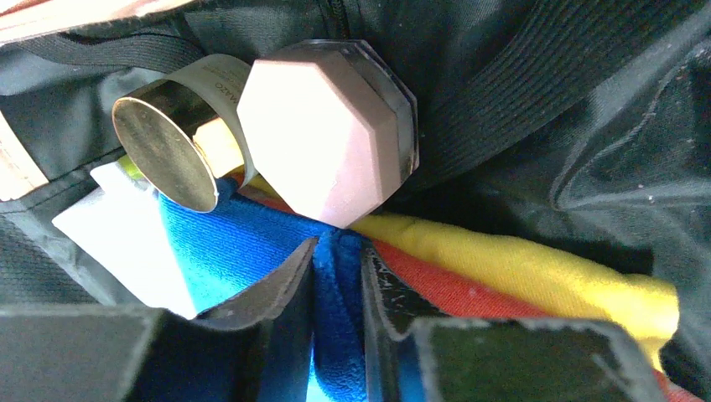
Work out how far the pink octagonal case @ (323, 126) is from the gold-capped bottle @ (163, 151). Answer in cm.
about 7.1 cm
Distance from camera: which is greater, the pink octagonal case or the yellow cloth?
the yellow cloth
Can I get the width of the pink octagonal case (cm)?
about 6.0 cm
